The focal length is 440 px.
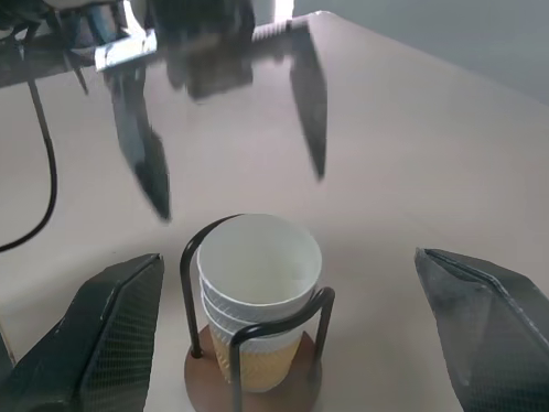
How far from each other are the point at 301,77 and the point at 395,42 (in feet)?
2.440

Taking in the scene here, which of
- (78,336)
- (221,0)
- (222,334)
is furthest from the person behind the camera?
(222,334)

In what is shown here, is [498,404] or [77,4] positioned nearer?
[498,404]

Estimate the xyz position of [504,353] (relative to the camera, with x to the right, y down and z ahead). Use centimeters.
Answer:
(3.7, 2.4, 7.1)

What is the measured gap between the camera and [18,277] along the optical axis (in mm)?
376

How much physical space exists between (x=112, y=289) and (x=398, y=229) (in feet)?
1.365

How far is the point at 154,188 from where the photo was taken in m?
0.215

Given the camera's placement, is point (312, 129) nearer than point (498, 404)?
No

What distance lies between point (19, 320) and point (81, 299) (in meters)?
0.334

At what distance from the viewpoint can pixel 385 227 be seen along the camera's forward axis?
1.506 feet

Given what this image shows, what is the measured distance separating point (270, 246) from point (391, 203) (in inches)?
10.15

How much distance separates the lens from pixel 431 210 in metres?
0.486

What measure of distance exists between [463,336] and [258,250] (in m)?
0.194

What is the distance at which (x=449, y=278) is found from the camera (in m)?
0.088

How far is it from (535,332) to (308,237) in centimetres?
19.3

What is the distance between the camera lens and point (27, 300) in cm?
35.9

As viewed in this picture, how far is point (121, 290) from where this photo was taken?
7.4cm

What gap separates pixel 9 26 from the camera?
245mm

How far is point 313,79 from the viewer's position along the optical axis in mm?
226

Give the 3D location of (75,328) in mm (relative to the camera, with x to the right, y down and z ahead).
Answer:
(-31, 19, 65)

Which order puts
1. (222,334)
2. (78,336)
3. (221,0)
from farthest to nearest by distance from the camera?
(222,334), (221,0), (78,336)

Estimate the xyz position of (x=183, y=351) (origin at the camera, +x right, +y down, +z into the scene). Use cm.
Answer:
(-7.1, 11.4, 33.3)
